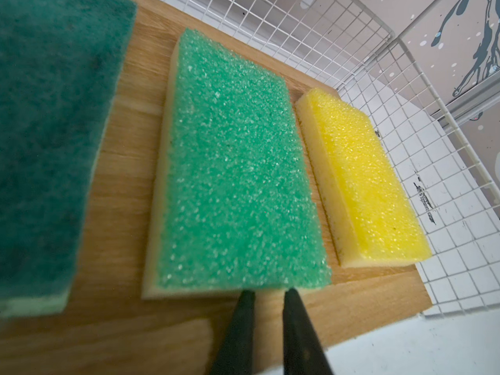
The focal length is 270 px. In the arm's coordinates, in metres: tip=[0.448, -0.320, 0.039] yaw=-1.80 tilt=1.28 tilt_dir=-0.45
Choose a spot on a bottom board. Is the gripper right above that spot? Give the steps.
Bottom board: pixel (126, 342)
Spot straight below the gripper: (265, 302)
Gap right in the image ≈ -0.040 m
Gap up in the image ≈ -0.012 m
Image right, in the arm's axes = (cos(yaw), sin(yaw)) = (cos(-1.80), sin(-1.80)) = (-0.227, -0.974)
Image up, in the arm's axes = (-sin(yaw), cos(yaw)) = (0.974, -0.227)
Move = gap right × image right + gap up × image up = -0.040 × (-0.227, -0.974) + (-0.012) × (0.974, -0.227) = (-0.003, 0.042) m
New position = tip + move = (0.448, -0.320) + (-0.003, 0.042) = (0.445, -0.278) m
Length of the move = √((-0.003)² + 0.042²) = 0.042 m
Lined up (within 0.02 m)? 0.042 ≥ 0.02, so no
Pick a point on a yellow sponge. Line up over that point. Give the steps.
Yellow sponge: pixel (377, 234)
Spot straight below the gripper: (265, 302)
Gap right in the image ≈ 0.066 m
Gap up in the image ≈ 0.038 m
Image right, in the arm's axes = (cos(yaw), sin(yaw)) = (cos(-1.80), sin(-1.80)) = (-0.227, -0.974)
Image up, in the arm's axes = (-sin(yaw), cos(yaw)) = (0.974, -0.227)
Move = gap right × image right + gap up × image up = 0.066 × (-0.227, -0.974) + 0.038 × (0.974, -0.227) = (0.022, -0.073) m
New position = tip + move = (0.448, -0.320) + (0.022, -0.073) = (0.470, -0.393) m
Length of the move = √(0.022² + (-0.073)²) = 0.076 m
Lined up before the move (within 0.02 m)? 0.076 ≥ 0.02, so no
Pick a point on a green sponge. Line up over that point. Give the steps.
Green sponge: pixel (234, 226)
Spot straight below the gripper: (265, 302)
Gap right in the image ≈ -0.020 m
Gap up in the image ≈ 0.018 m
Image right, in the arm's axes = (cos(yaw), sin(yaw)) = (cos(-1.80), sin(-1.80)) = (-0.227, -0.974)
Image up, in the arm's axes = (-sin(yaw), cos(yaw)) = (0.974, -0.227)
Move = gap right × image right + gap up × image up = -0.020 × (-0.227, -0.974) + 0.018 × (0.974, -0.227) = (0.022, 0.015) m
New position = tip + move = (0.448, -0.320) + (0.022, 0.015) = (0.470, -0.305) m
Length of the move = √(0.022² + 0.015²) = 0.027 m
Lined up before the move (within 0.02 m)? 0.027 ≥ 0.02, so no
